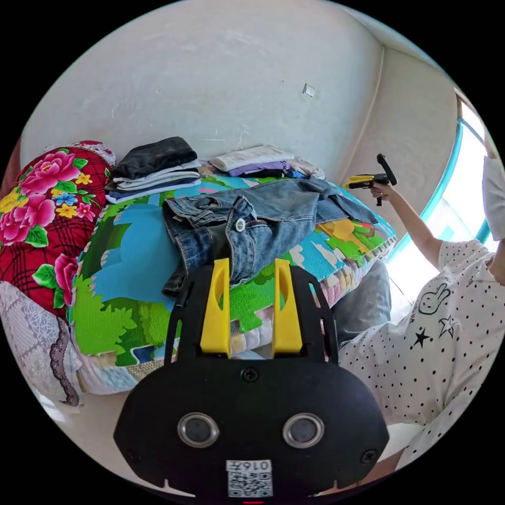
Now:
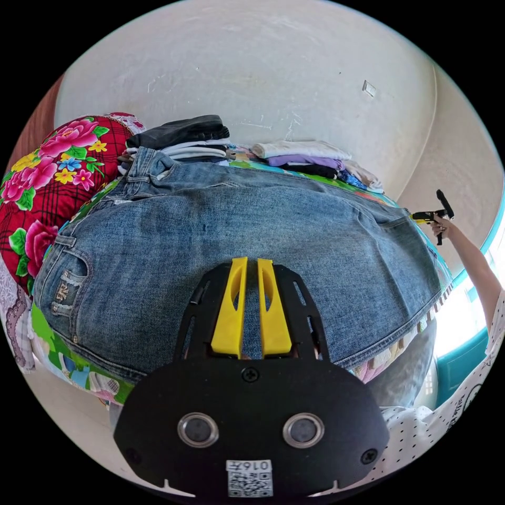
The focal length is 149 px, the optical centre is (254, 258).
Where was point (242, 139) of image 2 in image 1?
[201, 153]
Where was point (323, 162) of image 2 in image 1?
[271, 166]
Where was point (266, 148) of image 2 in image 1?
[226, 162]
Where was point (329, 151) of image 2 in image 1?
[275, 156]
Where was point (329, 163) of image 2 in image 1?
[277, 166]
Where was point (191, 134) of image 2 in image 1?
[169, 161]
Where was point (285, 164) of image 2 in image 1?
[242, 173]
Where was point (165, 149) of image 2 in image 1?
[149, 176]
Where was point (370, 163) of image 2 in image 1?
[312, 154]
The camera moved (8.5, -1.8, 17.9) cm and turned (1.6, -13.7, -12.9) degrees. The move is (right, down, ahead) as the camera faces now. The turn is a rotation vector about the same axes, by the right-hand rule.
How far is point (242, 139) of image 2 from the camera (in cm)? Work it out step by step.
Match in image 1: (201, 153)
Lens distortion: too large to triangulate
Estimated depth ≈ 76.0 cm
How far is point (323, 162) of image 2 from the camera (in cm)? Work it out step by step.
Match in image 1: (271, 166)
Lens distortion: too large to triangulate
Estimated depth ≈ 60.6 cm
